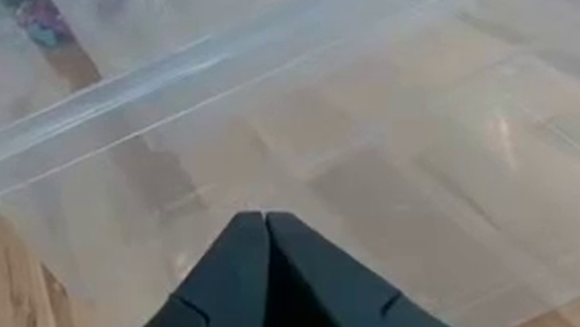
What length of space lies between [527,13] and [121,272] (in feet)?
0.381

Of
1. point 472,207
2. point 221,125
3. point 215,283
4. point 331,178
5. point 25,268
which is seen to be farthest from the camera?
point 25,268

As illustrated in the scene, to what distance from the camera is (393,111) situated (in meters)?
0.163

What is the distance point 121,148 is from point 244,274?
7.2cm

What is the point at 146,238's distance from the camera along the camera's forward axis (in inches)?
6.43

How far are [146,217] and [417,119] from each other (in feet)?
0.231

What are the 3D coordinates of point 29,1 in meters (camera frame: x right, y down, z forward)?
(-0.112, -0.070, 0.271)

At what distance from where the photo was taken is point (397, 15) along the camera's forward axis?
0.141 metres

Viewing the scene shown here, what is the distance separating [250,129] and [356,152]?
0.030 m

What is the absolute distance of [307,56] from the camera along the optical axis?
140 millimetres

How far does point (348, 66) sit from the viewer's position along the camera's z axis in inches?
5.89

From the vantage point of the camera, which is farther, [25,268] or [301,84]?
[25,268]

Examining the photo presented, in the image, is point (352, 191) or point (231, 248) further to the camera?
point (352, 191)

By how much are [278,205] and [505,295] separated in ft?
0.312

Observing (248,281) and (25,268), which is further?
(25,268)

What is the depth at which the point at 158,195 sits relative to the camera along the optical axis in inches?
6.14

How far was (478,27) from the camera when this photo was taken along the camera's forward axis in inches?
6.10

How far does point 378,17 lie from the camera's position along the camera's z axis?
0.456 feet

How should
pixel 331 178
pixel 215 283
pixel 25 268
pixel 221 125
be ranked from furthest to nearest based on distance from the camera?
pixel 25 268 → pixel 331 178 → pixel 221 125 → pixel 215 283

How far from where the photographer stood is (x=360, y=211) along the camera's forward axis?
0.181 meters

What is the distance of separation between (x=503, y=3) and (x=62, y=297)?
238 millimetres

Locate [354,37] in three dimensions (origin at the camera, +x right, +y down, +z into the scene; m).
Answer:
(0.013, -0.026, 0.141)

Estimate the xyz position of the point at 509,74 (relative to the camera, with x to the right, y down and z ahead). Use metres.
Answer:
(0.052, -0.022, 0.167)
